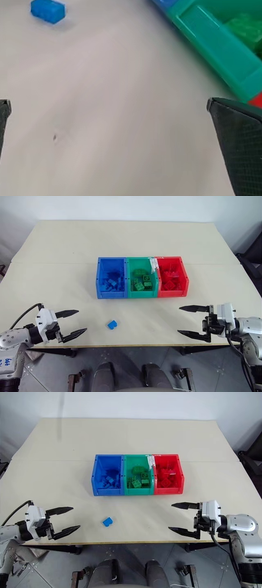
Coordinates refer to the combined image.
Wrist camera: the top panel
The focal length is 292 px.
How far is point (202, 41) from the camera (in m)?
0.25
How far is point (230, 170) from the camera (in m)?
0.09
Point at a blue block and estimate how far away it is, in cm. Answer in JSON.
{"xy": [48, 9], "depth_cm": 29.1}
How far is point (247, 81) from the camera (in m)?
0.21
